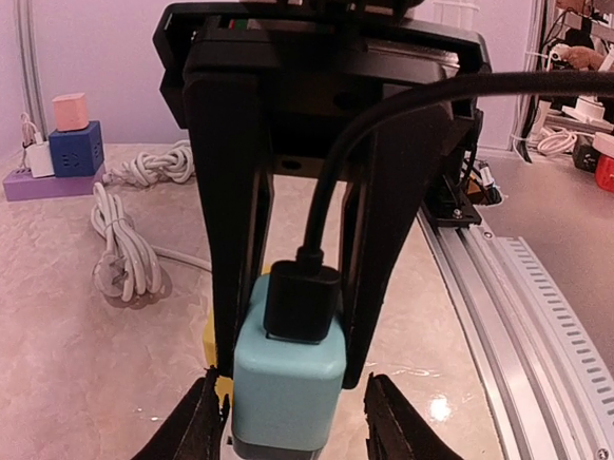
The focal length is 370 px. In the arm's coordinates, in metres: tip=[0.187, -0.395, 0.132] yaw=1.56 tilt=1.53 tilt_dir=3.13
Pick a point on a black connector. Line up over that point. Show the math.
Black connector: at (303, 296)
Where the gripper would land: (291, 391)
Error right in the image ~ 0.002 m
Error up in the image ~ -0.001 m
Image right, in the arm's axes = (cos(yaw), sin(yaw)) = (cos(1.56), sin(1.56)) = (0.011, 1.000)
Image up, in the arm's axes = (-sin(yaw), cos(yaw)) = (-1.000, 0.011)
Move = error right * image right + error up * image up = 0.002 * (0.011, 1.000) + (-0.001) * (-1.000, 0.011) = (0.001, 0.002) m
Target = tip + move = (0.187, -0.395) + (0.001, 0.002) = (0.188, -0.393) m
Length of the move = sqrt(0.001**2 + 0.002**2) = 0.002 m
Lined up before moving (within 0.02 m)? 0.002 < 0.02, so yes
